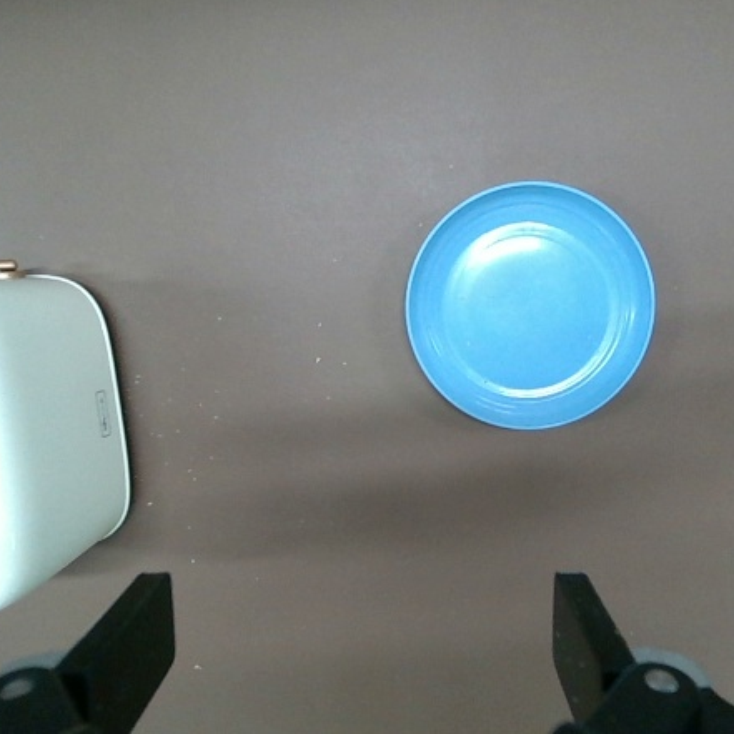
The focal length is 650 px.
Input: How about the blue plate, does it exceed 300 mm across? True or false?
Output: False
